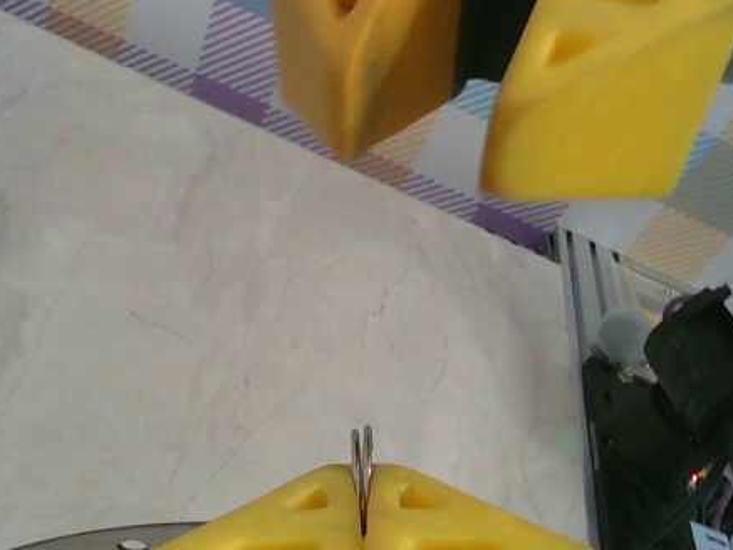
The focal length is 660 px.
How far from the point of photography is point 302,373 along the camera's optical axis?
1.459ft

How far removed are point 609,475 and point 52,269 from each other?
40.7cm

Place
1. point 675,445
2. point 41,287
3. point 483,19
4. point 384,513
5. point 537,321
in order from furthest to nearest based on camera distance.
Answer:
point 537,321 > point 675,445 > point 41,287 > point 483,19 > point 384,513

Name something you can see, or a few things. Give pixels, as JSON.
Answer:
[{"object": "keyring", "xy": [363, 453]}]

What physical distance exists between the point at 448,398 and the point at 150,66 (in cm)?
50.8

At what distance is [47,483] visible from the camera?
1.071 ft

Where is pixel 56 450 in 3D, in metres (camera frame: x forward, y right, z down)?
(0.341, -0.161, 0.091)

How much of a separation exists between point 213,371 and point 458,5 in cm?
33.2

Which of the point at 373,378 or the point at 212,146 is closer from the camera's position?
the point at 373,378

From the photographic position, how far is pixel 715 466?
44.7cm

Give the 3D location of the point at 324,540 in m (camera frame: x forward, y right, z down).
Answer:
(0.071, -0.004, 0.028)

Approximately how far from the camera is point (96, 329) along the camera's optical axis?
1.330 feet

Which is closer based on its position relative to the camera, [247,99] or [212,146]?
[212,146]

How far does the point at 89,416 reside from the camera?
14.23 inches

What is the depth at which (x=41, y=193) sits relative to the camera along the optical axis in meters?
0.472

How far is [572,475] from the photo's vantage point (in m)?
0.470

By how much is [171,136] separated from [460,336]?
0.311 meters

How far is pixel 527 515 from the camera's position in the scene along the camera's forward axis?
0.428 meters
